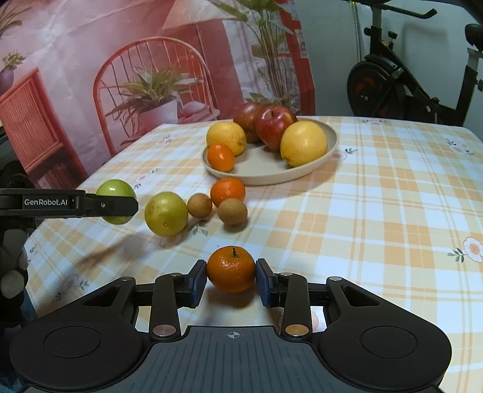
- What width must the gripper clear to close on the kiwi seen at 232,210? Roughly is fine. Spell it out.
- twenty-eight millimetres
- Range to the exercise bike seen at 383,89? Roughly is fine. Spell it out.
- eight hundred sixty-nine millimetres
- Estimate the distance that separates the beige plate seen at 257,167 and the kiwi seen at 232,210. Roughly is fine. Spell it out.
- one hundred eight millimetres
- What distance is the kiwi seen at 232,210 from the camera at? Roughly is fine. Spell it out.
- two hundred eleven millimetres
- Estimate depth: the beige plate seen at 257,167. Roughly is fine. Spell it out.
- two hundred ninety-six millimetres
